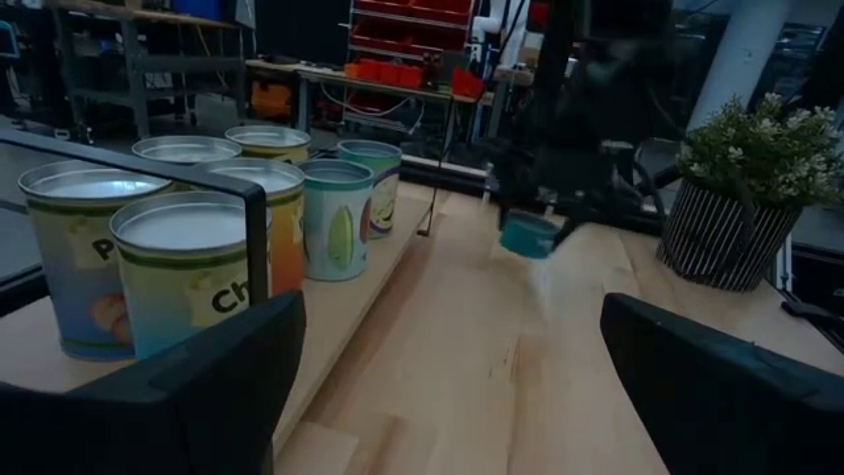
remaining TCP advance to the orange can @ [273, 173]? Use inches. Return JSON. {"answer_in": 6.6}
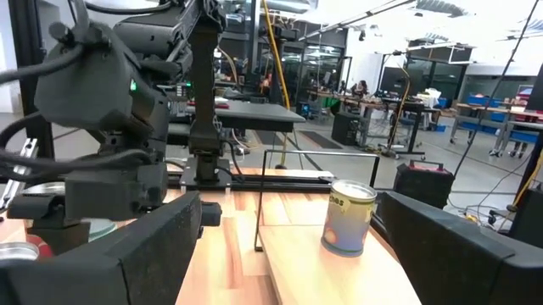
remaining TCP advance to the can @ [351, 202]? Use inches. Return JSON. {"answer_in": 9.7}
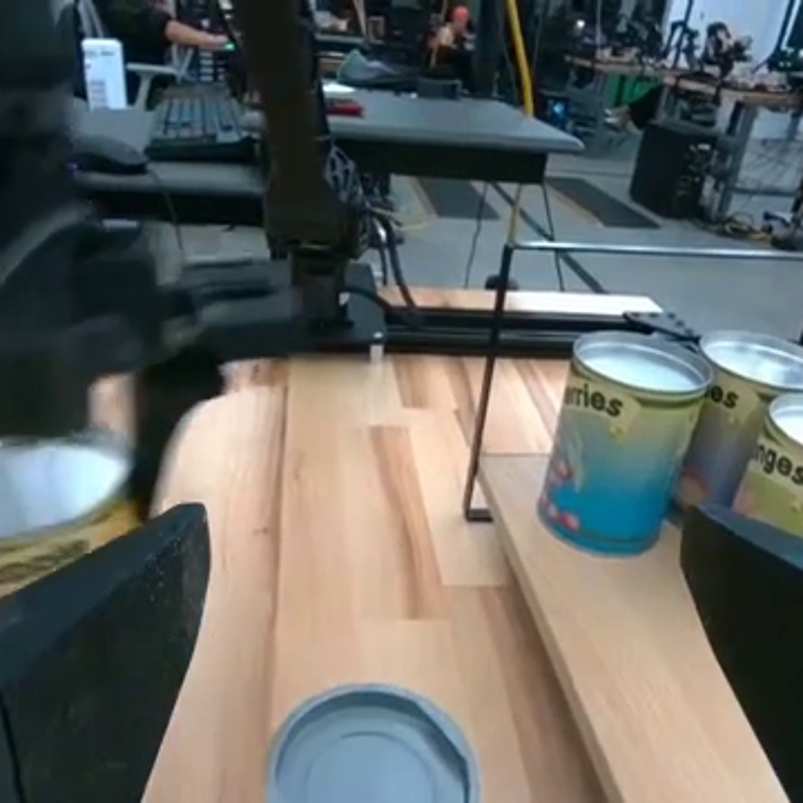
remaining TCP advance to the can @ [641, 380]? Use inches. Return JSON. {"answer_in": 9.0}
